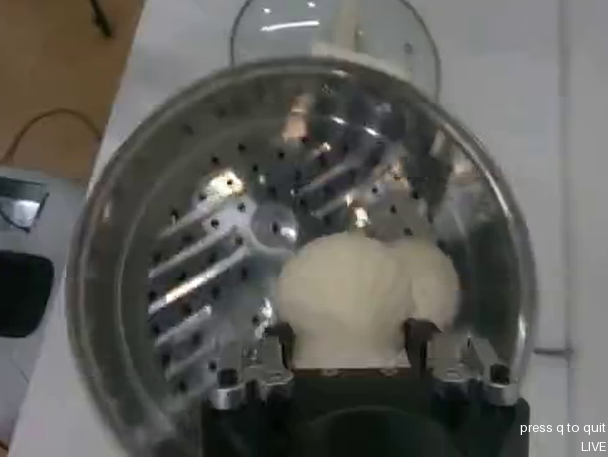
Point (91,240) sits 25.2 centimetres from the camera.
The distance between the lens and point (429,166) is 32.9 centimetres.
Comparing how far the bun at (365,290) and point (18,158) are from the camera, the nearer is the bun at (365,290).
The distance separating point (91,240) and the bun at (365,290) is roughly 16.7 centimetres.
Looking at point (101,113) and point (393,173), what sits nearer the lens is point (393,173).
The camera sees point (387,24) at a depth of 57.2 centimetres.
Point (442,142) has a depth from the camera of 30.4 centimetres.
